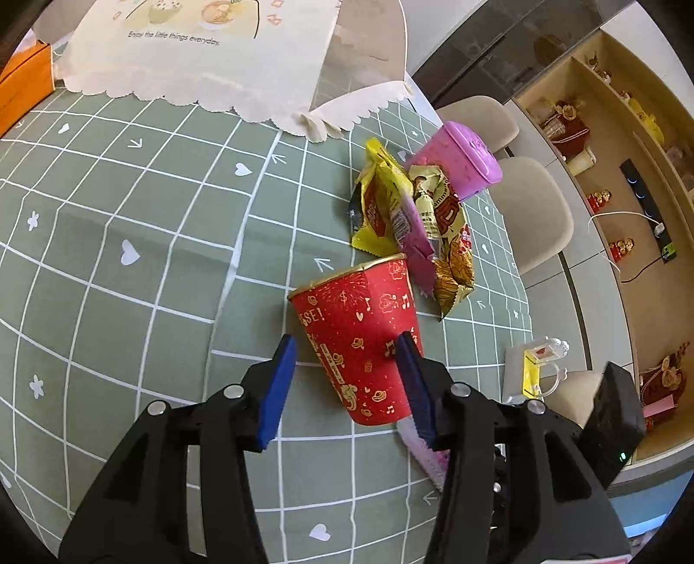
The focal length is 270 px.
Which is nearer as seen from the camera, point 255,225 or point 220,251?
point 220,251

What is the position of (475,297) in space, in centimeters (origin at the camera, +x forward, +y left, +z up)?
(28.0, -15.1, -2.3)

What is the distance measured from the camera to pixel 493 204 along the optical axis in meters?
0.444

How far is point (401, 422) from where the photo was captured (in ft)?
0.571

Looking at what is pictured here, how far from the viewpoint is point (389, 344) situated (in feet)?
0.416

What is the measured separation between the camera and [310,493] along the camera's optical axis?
0.123 m

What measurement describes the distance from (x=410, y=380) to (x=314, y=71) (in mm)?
282

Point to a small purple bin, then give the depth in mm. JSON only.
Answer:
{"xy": [456, 161], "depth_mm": 234}

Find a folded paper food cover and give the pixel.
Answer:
[209, 57]

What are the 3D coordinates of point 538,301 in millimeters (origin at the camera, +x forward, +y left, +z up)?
(833, -756, -95)

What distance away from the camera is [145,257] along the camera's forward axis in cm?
12.8

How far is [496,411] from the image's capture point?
6.6 centimetres

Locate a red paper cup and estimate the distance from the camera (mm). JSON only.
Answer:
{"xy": [363, 343], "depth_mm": 126}

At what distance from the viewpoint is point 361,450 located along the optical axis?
0.151 metres

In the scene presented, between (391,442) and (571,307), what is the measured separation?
0.964 meters

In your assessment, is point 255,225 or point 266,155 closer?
point 255,225

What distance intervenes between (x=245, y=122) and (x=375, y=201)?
0.474 ft

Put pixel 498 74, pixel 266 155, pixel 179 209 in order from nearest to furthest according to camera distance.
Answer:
pixel 179 209, pixel 266 155, pixel 498 74

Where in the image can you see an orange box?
(22, 87)

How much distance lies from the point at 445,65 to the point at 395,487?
6.465 ft

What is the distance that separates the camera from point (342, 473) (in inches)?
5.45
